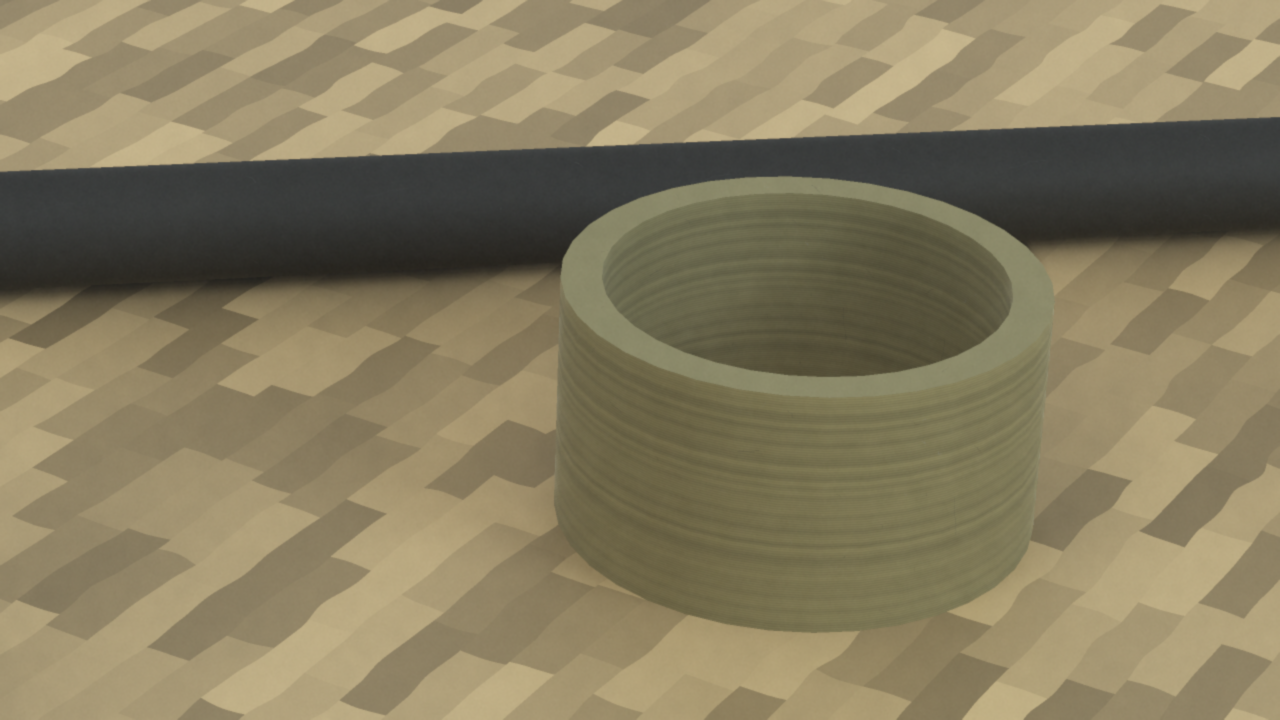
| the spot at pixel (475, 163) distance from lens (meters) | 0.78 |
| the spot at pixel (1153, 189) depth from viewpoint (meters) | 0.81 |
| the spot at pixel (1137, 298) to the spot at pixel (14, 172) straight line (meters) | 0.24 |
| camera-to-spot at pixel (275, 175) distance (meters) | 0.78 |
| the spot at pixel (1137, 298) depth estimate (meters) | 0.80 |
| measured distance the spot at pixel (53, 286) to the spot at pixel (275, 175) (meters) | 0.05 |
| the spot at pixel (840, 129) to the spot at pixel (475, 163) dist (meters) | 0.12 |
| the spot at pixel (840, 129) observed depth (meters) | 0.87 |
